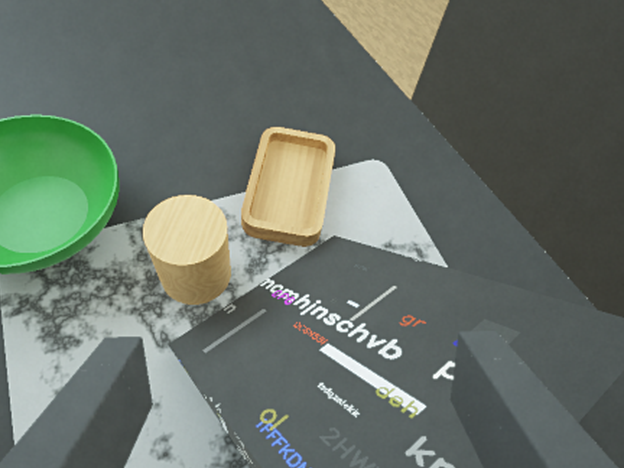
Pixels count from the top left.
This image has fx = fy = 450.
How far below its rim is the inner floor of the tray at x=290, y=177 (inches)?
Around 0.3 in.
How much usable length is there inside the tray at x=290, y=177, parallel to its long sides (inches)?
Around 2.9 in.
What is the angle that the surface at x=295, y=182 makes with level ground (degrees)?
Around 0 degrees.
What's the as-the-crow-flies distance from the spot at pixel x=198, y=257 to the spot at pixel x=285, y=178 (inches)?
Around 4.2 in.
